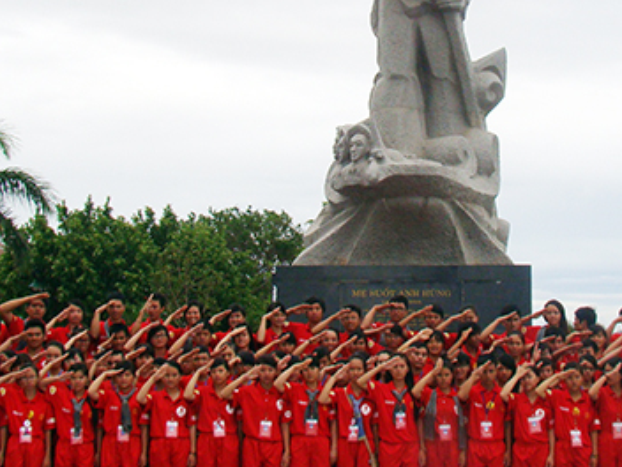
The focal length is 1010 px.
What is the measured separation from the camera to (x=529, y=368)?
290 inches

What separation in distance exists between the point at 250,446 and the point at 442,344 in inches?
72.3

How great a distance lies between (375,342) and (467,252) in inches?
93.3

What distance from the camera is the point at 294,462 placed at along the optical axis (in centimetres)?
732

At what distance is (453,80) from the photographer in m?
11.9

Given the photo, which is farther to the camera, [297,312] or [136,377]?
[297,312]

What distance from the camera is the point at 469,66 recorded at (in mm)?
11748

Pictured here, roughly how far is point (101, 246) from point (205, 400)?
24.7 metres

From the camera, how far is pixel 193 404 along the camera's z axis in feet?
24.8

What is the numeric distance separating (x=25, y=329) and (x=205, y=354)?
1.50 metres

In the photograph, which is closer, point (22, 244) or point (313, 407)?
point (313, 407)

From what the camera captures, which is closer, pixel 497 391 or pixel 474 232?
pixel 497 391

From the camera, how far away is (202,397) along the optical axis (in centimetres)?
753

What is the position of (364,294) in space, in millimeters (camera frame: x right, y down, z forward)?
(571, 639, 10621)

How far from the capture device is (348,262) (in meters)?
11.3

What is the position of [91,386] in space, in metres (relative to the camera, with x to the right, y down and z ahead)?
(-1.59, 1.10, 7.53)

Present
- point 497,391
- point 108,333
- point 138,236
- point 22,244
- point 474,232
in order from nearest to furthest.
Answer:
point 497,391 → point 108,333 → point 474,232 → point 22,244 → point 138,236

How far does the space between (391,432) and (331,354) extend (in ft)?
2.92

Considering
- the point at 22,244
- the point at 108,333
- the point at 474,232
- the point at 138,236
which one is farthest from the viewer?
the point at 138,236

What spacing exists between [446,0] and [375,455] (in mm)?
5981

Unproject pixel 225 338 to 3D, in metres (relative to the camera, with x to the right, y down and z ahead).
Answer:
(-0.69, 0.85, 8.32)

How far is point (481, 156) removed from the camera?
38.3 ft

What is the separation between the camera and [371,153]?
10749mm
